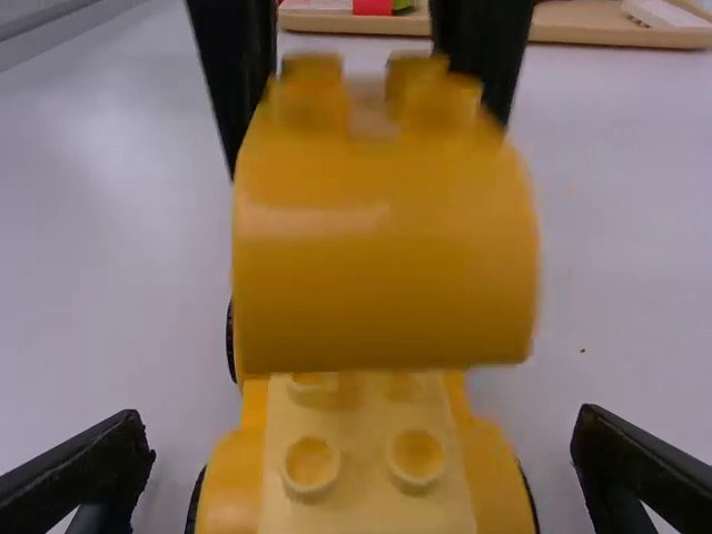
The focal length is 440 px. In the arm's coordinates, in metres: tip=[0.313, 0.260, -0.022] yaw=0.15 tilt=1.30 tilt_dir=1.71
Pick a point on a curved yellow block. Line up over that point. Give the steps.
Curved yellow block: at (378, 256)
Where the gripper would land: (360, 432)
Gap right in the picture ≈ 0.000 m
Gap up in the picture ≈ -0.012 m, after correcting for the viewing angle (in raw pixels, the point is above the landing spot)
Picture right, in the arm's axes = (cos(yaw), sin(yaw)) = (cos(0.15), sin(0.15)) = (0.989, 0.149)
Picture up, in the arm's axes = (-sin(yaw), cos(yaw)) = (-0.149, 0.989)
Move = gap right × picture right + gap up × picture up = 0.000 × (0.989, 0.149) + (-0.012) × (-0.149, 0.989) = (0.002, -0.012) m
Goal = tip + move = (0.313, 0.260) + (0.002, -0.012) = (0.315, 0.248) m
Length of the move = √(0.002² + (-0.012)²) = 0.012 m
Lined up to begin with (within 0.02 m)? 0.012 < 0.02, so yes
